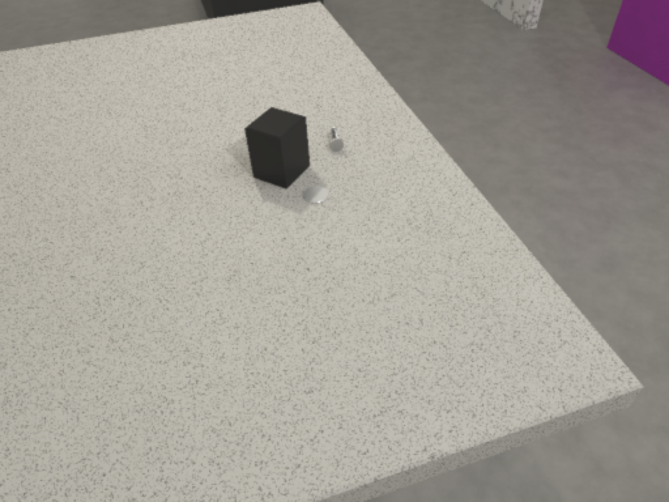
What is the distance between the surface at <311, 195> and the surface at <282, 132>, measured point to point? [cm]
6.2 cm
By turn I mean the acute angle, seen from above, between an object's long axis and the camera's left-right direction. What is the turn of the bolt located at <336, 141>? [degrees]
84 deg
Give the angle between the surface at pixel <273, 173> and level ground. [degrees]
90 deg
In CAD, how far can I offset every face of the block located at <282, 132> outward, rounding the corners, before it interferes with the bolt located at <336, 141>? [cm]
3.0 cm
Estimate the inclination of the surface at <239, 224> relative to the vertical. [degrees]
90 deg
